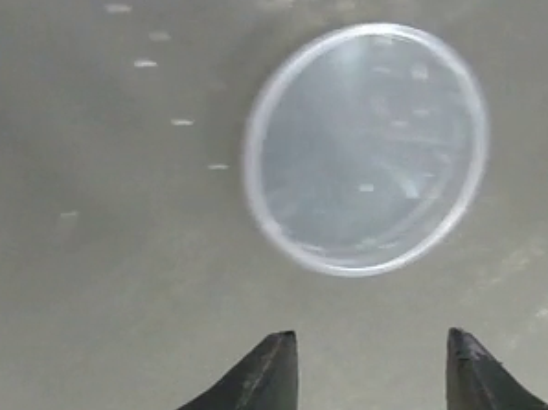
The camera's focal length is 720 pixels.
How much deeper does the spot at [124, 399] sit in the image than the spot at [262, 348]?
Answer:
2.5 inches
